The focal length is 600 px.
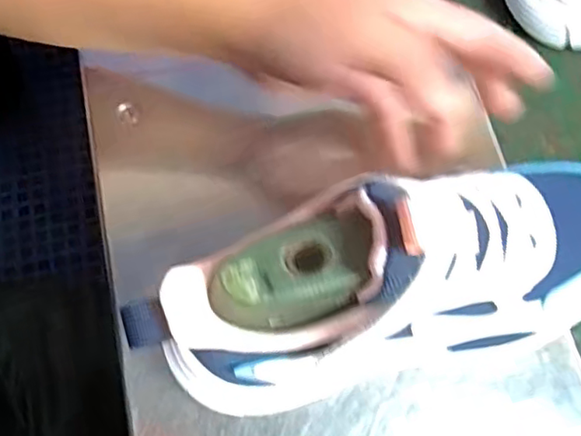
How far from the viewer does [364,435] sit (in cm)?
30.8

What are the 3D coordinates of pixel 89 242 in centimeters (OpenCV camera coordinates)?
(-25.8, 3.2, 76.4)

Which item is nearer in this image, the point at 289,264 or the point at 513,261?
the point at 289,264

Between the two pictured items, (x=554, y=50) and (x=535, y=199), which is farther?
(x=554, y=50)

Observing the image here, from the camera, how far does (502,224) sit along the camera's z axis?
0.264 metres

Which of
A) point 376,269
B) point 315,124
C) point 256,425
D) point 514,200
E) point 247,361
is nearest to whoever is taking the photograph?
point 376,269

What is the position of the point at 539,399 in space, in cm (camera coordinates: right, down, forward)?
(13.0, 9.6, 32.0)

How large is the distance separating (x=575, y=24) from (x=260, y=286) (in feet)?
1.033

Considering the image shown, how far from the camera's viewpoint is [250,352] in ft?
0.778

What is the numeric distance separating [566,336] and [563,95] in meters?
0.174

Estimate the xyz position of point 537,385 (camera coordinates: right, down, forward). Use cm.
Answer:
(13.0, 8.8, 32.0)

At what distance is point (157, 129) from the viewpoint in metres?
0.419

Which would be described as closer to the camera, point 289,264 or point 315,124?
point 289,264

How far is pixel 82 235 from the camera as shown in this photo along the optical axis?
2.522 feet

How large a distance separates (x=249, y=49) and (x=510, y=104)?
146 mm

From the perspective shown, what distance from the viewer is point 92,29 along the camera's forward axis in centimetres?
29.8

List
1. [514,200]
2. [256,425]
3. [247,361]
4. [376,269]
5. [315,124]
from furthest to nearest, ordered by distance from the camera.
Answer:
[315,124], [256,425], [514,200], [247,361], [376,269]

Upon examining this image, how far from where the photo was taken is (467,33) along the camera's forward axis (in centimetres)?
28.5

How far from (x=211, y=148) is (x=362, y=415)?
0.205 metres

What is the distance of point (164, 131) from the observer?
1.378 ft

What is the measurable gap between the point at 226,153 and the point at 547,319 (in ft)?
0.745

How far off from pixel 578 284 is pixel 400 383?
0.100m

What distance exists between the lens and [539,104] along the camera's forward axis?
404 millimetres
